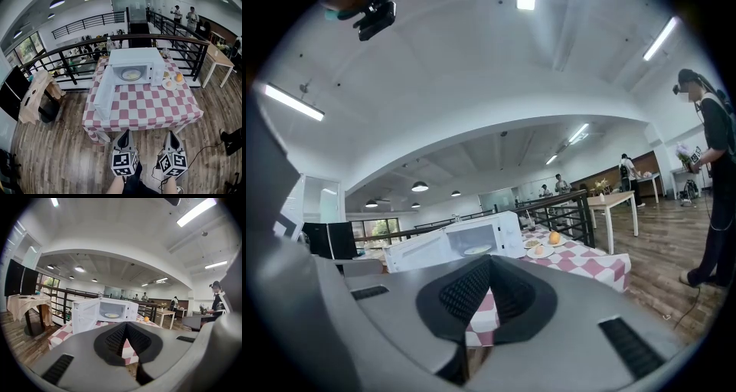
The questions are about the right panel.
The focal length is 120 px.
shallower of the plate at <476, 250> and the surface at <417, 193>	The plate at <476, 250>.
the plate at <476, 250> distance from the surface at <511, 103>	6.5 feet.
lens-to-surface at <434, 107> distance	5.1 feet.
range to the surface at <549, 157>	15.5 feet.
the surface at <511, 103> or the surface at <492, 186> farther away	The surface at <492, 186>.
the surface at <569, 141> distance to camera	11.6 feet.
